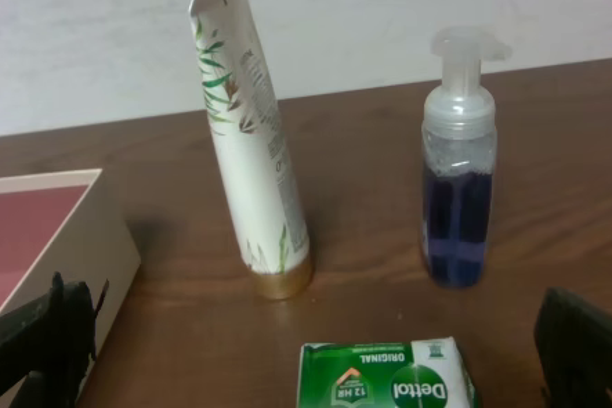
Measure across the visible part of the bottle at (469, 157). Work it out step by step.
Real size ≈ 4.3 cm
Endpoints: (423, 152), (495, 161)
Size in the image = sqrt((495 - 423)^2 + (161 - 152)^2) = 73 px
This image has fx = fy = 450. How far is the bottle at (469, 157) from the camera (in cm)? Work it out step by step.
Depth = focal length * real size / size in the image = 450 * 4.3 / 73 = 26.5 cm
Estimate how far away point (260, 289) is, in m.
0.32
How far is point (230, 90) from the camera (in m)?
0.24
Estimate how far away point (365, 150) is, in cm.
47.9
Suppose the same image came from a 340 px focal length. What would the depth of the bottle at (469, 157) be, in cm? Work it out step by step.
Depth = focal length * real size / size in the image = 340 * 4.3 / 73 = 20.0 cm
